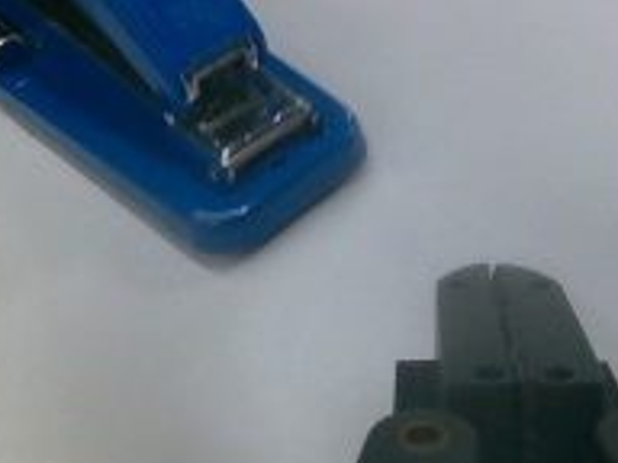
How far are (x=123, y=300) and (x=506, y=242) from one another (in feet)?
0.276

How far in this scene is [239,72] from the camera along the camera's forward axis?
0.520 feet

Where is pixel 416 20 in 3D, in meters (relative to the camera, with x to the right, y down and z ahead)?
(0.032, -0.062, 0.208)

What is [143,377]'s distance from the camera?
0.471ft

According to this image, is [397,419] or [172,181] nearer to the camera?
[397,419]

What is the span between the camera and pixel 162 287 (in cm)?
15.7

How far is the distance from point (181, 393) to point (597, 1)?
0.166m

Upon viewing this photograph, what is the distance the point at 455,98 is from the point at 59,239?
0.103m

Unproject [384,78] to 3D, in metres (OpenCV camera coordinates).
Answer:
(0.021, -0.042, 0.193)

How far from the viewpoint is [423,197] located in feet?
0.542

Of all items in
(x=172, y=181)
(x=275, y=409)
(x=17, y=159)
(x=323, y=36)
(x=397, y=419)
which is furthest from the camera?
(x=323, y=36)

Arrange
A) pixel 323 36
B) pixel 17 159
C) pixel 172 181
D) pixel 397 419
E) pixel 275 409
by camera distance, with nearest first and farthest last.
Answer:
pixel 397 419
pixel 275 409
pixel 172 181
pixel 17 159
pixel 323 36

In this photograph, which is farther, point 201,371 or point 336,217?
point 336,217

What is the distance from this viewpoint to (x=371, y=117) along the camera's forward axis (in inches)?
7.24

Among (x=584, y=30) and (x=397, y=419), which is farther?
(x=584, y=30)

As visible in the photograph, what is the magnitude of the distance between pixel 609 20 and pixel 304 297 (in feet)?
0.421

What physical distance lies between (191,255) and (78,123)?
45 millimetres

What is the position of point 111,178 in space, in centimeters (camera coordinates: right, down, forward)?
(-4.4, -1.2, 17.0)

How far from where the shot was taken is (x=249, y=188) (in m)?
0.158

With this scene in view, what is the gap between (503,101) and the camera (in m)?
0.183

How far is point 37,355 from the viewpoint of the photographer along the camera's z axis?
0.150m

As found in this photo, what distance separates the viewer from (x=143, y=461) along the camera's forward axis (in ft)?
0.435

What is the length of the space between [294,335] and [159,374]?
0.027 metres
